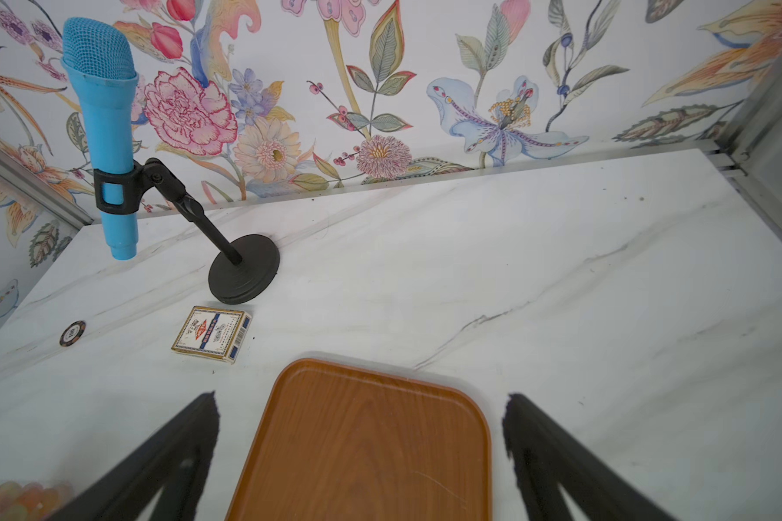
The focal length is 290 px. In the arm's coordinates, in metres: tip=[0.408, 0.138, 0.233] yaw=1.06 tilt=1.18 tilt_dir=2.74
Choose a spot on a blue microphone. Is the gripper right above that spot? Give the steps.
Blue microphone: pixel (102, 126)
Going straight down, the gripper lands at: (424, 478)
Offset right in the image ≈ -0.233 m
Offset up in the image ≈ 0.222 m
Image right, in the arm's axes = (cos(yaw), sin(yaw)) = (cos(1.06), sin(1.06)) = (0.489, 0.872)
Image up, in the arm's axes = (-sin(yaw), cos(yaw)) = (-0.872, 0.489)
Move = offset right × image right + offset up × image up = -0.233 × (0.489, 0.872) + 0.222 × (-0.872, 0.489) = (-0.308, -0.095) m
New position = tip + move = (0.408, 0.138) + (-0.308, -0.095) = (0.100, 0.043) m
Length of the move = √((-0.308)² + (-0.095)²) = 0.322 m
Lined up (within 0.02 m)? 0.322 ≥ 0.02, so no
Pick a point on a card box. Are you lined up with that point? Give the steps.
Card box: pixel (212, 334)
Going straight down, the gripper lands at: (424, 478)
Offset right in the image ≈ -0.252 m
Offset up in the image ≈ 0.142 m
Image right, in the arm's axes = (cos(yaw), sin(yaw)) = (cos(1.06), sin(1.06)) = (0.489, 0.872)
Image up, in the arm's axes = (-sin(yaw), cos(yaw)) = (-0.872, 0.489)
Move = offset right × image right + offset up × image up = -0.252 × (0.489, 0.872) + 0.142 × (-0.872, 0.489) = (-0.247, -0.150) m
New position = tip + move = (0.408, 0.138) + (-0.247, -0.150) = (0.161, -0.012) m
Length of the move = √((-0.247)² + (-0.150)²) = 0.289 m
Lined up (within 0.02 m)? 0.289 ≥ 0.02, so no
